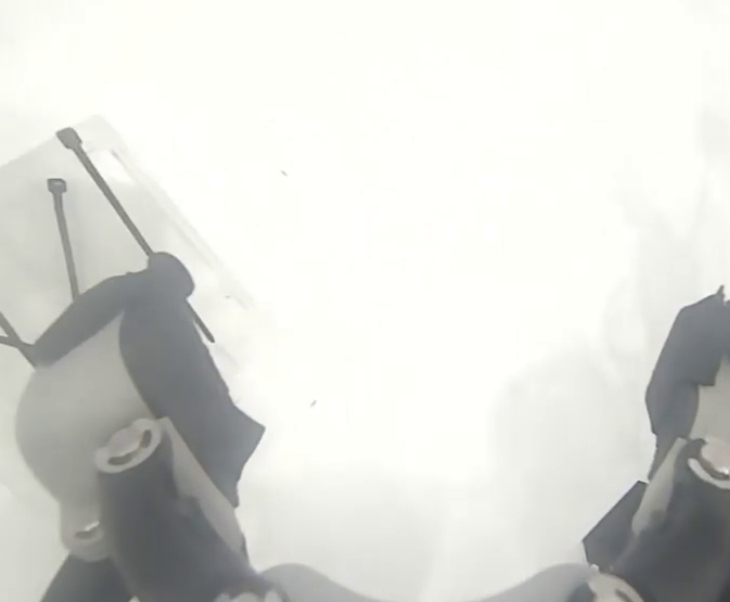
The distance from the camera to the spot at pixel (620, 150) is 12 inches.
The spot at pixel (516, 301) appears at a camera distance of 11 inches.
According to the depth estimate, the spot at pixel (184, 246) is 9 inches from the camera.
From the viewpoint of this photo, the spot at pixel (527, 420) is 12 inches away.
